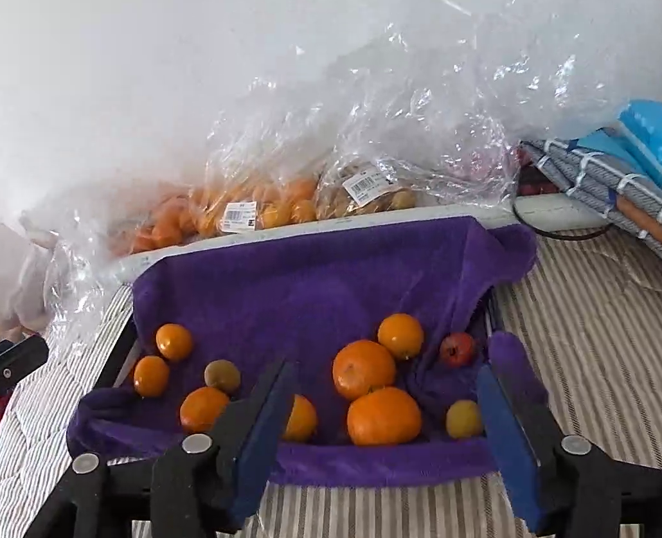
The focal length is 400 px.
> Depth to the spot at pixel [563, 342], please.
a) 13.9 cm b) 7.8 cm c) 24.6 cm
c)
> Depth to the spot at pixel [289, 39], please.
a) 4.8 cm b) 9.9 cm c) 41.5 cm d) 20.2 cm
c)
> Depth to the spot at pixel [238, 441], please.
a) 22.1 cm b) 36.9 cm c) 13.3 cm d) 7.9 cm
d)
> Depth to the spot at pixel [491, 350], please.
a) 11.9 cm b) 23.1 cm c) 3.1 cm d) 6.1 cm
b)
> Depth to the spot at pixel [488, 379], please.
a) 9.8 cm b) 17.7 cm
a)
